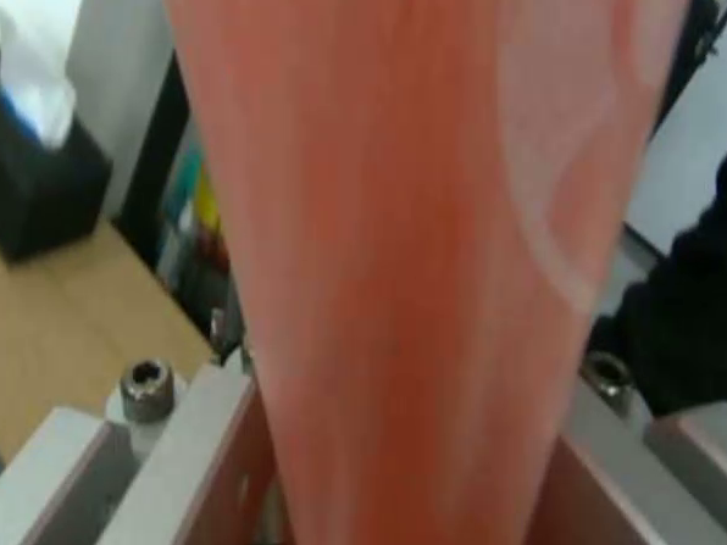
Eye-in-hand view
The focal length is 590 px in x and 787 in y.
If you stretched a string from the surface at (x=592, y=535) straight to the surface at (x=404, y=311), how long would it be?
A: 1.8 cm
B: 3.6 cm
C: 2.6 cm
B
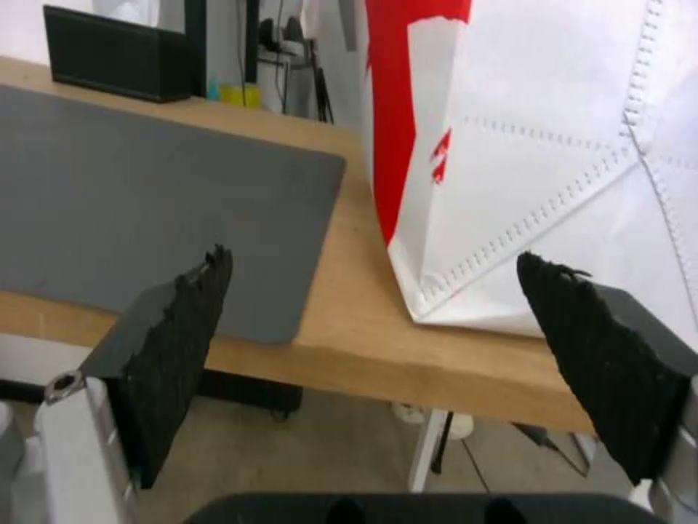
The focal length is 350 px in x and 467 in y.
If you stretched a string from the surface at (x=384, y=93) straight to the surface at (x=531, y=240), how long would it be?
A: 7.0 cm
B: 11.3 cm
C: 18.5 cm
B
